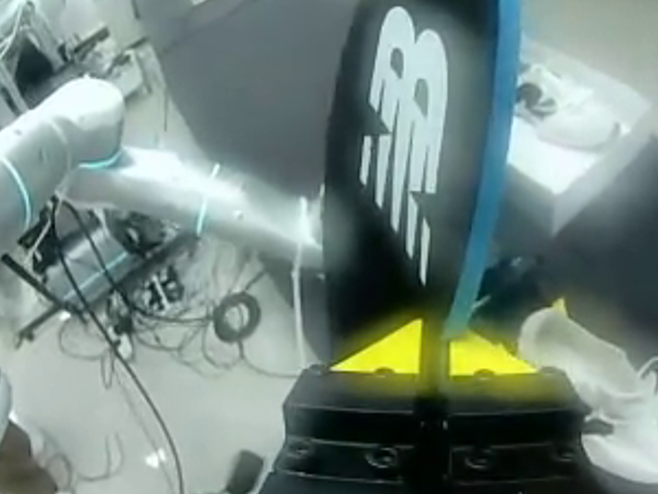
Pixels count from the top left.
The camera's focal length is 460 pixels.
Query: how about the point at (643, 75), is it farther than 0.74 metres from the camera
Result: Yes.
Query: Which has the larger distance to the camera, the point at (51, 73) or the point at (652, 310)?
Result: point at (51, 73)
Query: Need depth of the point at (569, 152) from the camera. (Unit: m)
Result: 0.72
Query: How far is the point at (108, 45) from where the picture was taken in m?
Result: 3.64
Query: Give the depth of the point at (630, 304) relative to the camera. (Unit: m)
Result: 0.55
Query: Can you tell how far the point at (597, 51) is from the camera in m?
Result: 1.91
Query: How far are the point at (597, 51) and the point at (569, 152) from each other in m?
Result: 1.72
